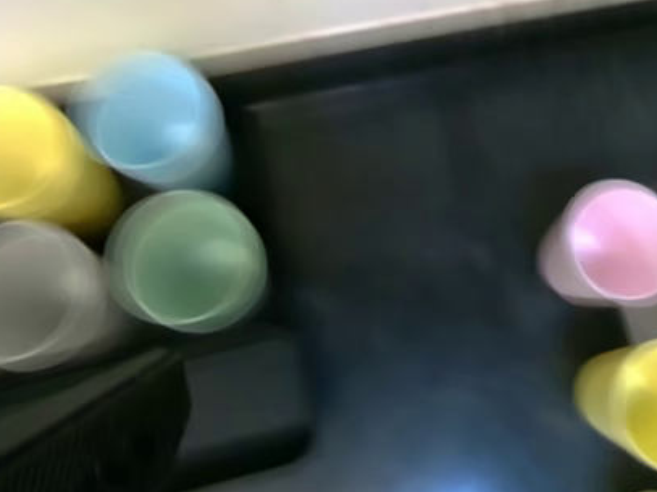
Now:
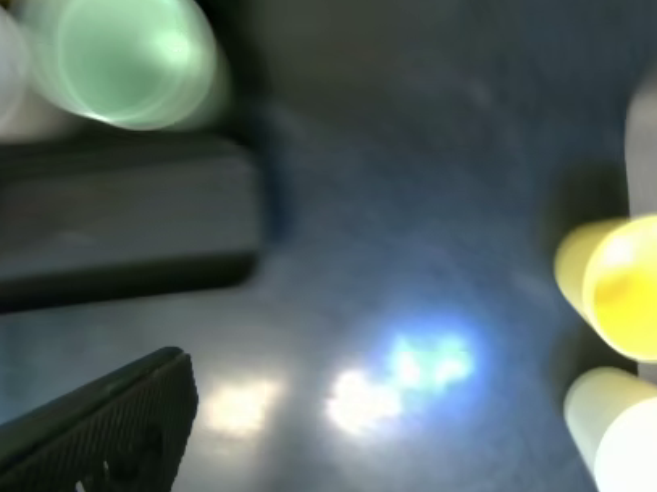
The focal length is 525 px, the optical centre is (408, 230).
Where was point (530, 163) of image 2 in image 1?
[535, 309]
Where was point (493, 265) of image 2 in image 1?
[521, 407]
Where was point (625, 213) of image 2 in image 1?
[626, 343]
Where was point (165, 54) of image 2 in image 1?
[229, 264]
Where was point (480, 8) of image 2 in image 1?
[469, 187]
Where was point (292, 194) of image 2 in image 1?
[332, 367]
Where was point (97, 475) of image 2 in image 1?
on the gripper
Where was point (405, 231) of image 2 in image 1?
[438, 387]
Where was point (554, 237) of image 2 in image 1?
[570, 372]
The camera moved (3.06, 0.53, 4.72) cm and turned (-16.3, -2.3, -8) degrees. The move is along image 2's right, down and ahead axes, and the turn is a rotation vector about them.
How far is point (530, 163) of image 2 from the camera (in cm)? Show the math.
In image 1: (535, 309)
Lens distortion: small
Corrected for the turn = (535, 309) rotated by (16.3, 2.3, 8) degrees = (555, 178)
Shift in x = 555 - 530 = 25 px
Pixels from centre = 555 - 408 = 147 px
Depth = (focal length · move right - pixels from centre · move ahead) / shift = (525 · 3.06 - 147 · 4.72) / 25 = (1606.5 - 693.84) / 25 = 912.66 / 25 = 36.5 cm
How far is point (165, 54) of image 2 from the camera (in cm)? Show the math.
In image 1: (229, 264)
Lens distortion: small
Corrected for the turn = (229, 264) rotated by (16.3, 2.3, 8) degrees = (255, 89)
Shift in x = 255 - 165 = 90 px
Pixels from centre = 255 - 408 = -153 px
Depth = (focal length · move right - pixels from centre · move ahead) / shift = (525 · 3.06 - (-153) · 4.72) / 90 = (1606.5 - (-722.16)) / 90 = 2328.66 / 90 = 25.9 cm
